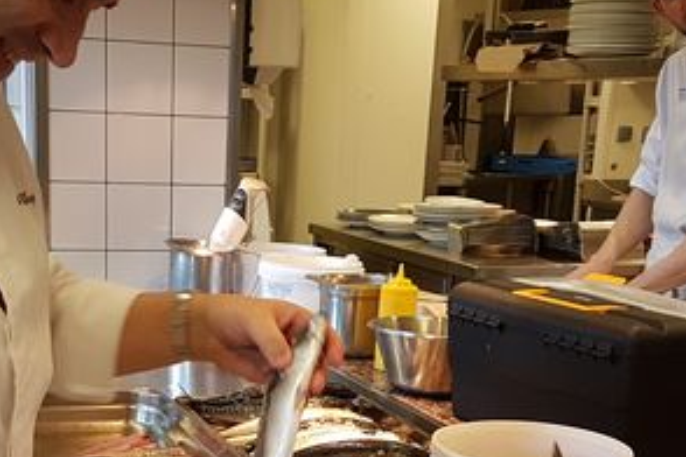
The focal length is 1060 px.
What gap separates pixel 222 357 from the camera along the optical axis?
1177mm

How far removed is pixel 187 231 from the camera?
2.71 metres

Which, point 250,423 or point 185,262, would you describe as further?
point 185,262

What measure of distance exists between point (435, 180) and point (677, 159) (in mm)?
1491

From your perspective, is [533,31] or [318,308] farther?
[533,31]

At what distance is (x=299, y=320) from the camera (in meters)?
1.17

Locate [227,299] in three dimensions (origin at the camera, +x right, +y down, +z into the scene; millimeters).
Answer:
(-128, 79, 1164)

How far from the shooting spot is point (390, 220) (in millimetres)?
3503

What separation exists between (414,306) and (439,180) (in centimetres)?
254

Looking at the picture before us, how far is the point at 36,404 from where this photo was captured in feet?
3.25

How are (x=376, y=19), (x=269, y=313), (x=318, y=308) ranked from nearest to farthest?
(x=269, y=313)
(x=318, y=308)
(x=376, y=19)

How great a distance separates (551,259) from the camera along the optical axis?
333 cm

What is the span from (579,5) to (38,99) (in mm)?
1735

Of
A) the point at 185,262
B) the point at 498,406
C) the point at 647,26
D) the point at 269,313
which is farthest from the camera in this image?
the point at 647,26

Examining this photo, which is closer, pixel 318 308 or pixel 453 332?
pixel 453 332

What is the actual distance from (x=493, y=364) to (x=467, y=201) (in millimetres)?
1983

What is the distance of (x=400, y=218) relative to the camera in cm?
352

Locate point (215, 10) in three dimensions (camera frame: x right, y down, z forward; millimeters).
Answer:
(-322, -549, 2677)

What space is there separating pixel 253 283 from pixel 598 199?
1.98 m

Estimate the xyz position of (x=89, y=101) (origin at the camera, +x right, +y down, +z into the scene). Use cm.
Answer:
(-62, -31, 255)

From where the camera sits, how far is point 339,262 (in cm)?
218

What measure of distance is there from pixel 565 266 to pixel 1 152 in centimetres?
222

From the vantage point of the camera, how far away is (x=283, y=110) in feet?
15.3
